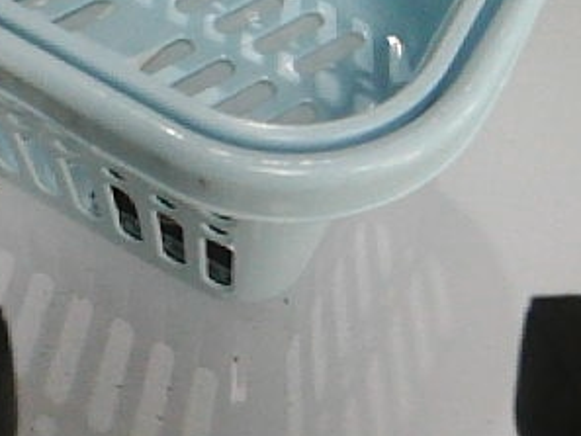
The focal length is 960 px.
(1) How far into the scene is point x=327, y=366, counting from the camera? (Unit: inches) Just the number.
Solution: 15.4
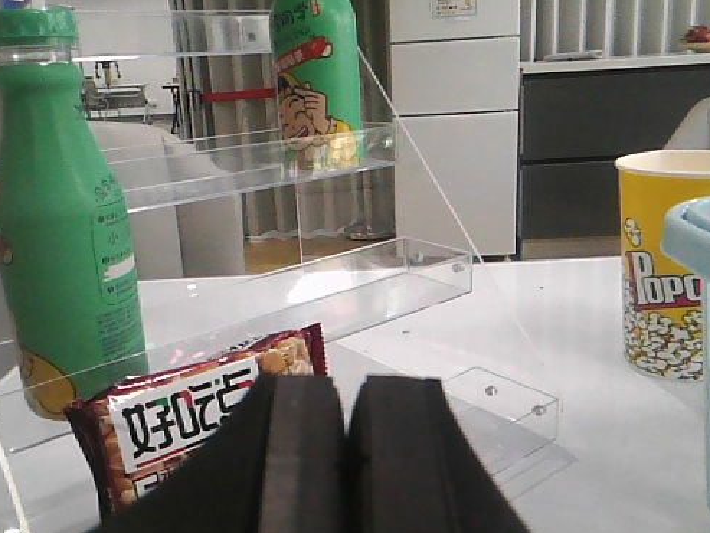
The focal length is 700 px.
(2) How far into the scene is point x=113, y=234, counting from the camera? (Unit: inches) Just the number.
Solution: 14.2
